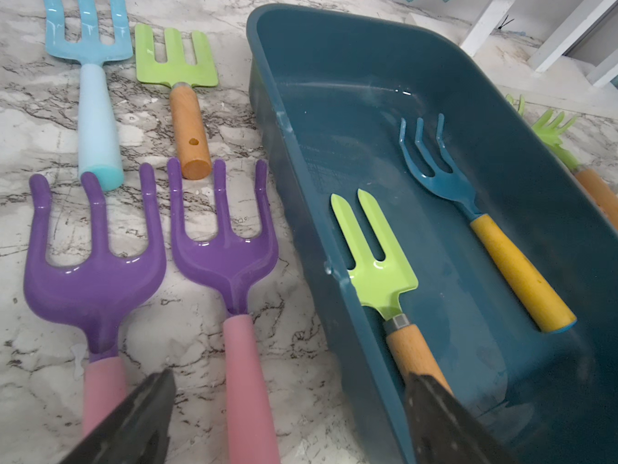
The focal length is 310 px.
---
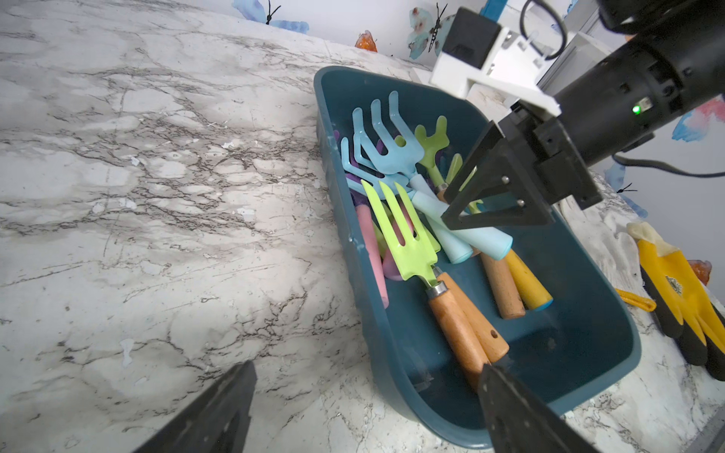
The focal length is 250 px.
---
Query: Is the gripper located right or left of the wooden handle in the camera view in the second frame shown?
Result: left
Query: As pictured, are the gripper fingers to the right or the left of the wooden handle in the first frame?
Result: right
